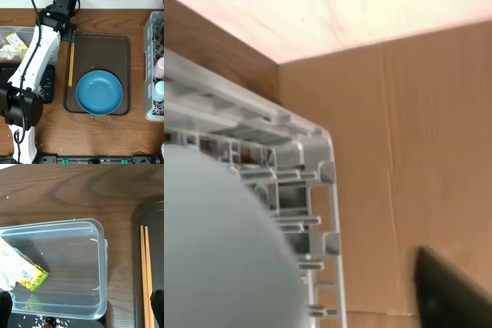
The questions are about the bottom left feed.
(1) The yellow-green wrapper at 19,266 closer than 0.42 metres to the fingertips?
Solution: yes
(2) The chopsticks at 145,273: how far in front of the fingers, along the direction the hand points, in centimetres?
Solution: 13.9 centimetres
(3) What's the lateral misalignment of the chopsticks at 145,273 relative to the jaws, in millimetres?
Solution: 111 millimetres right
